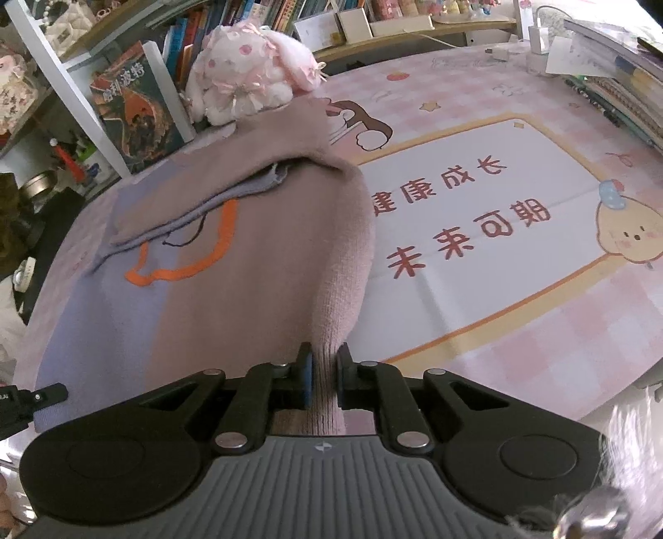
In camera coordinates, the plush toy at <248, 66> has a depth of 0.395 metres.
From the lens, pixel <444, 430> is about 0.066 metres away.
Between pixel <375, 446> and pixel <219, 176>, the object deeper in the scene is pixel <219, 176>.
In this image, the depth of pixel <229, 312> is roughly 0.195 metres.
